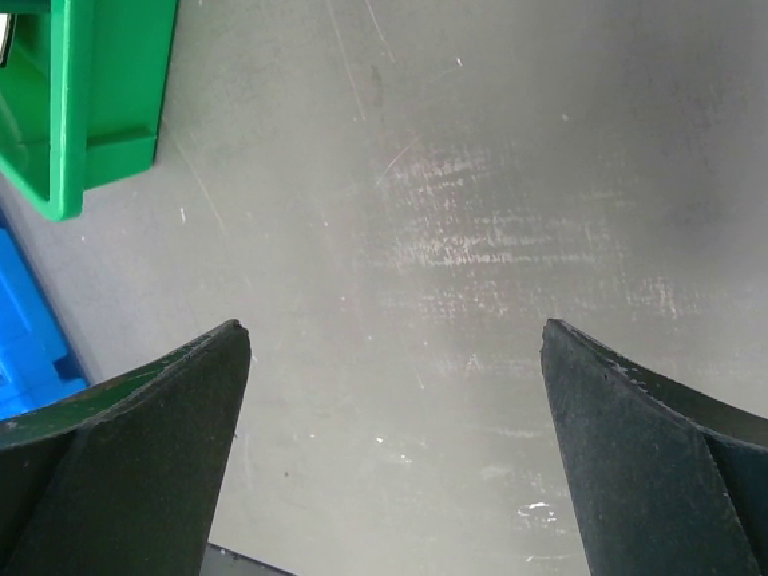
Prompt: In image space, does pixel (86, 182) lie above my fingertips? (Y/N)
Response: Y

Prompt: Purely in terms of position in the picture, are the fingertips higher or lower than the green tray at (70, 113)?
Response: lower

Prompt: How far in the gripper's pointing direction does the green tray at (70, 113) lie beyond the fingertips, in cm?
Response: 12

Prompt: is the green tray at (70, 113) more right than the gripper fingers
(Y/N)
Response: N

